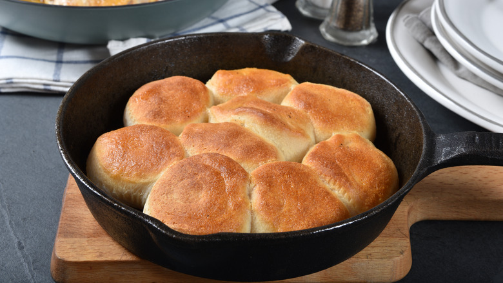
Quick one: depth of the baked biscuit seen at <202, 196>?
0.459 m.
Quick one: depth of the surface at <82, 107>?
0.532 m.
Quick one: depth of the surface at <236, 121>?
0.523 m.
Quick one: depth of the surface at <240, 45>?
0.611 m.
Quick one: depth of the surface at <364, 163>?
0.503 m.
